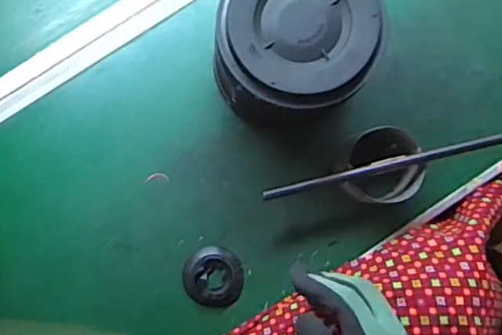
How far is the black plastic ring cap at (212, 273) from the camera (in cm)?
57.3
